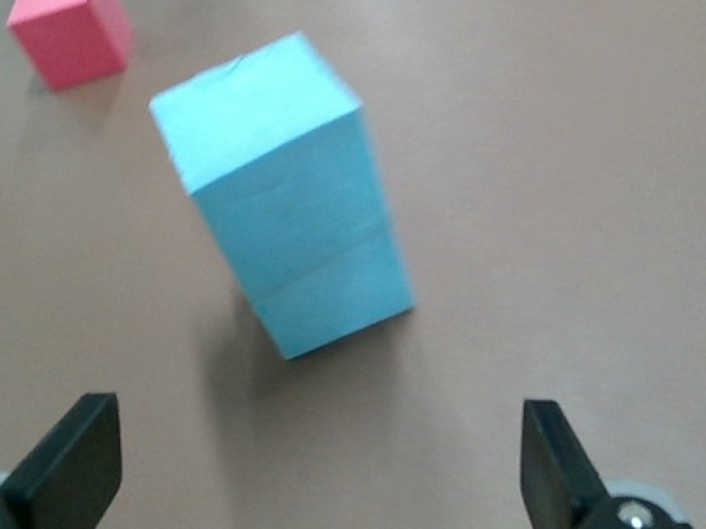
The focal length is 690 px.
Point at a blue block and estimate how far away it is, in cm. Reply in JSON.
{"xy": [264, 133], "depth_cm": 22.6}
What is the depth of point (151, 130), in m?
0.448
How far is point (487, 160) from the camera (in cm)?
36.5
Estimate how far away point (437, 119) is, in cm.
39.7
